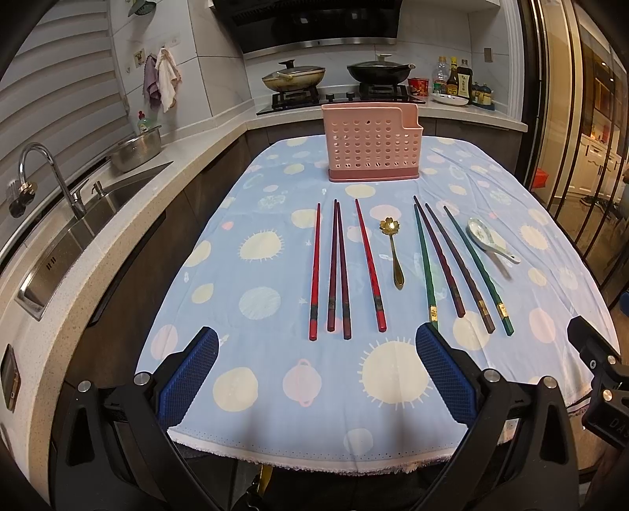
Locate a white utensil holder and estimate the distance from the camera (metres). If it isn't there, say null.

null

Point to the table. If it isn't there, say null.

[256, 408]

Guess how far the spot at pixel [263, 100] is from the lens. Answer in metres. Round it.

1.28

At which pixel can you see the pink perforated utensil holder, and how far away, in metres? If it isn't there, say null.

[371, 143], 0.40 meters

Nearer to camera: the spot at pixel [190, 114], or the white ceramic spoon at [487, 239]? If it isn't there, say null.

white ceramic spoon at [487, 239]

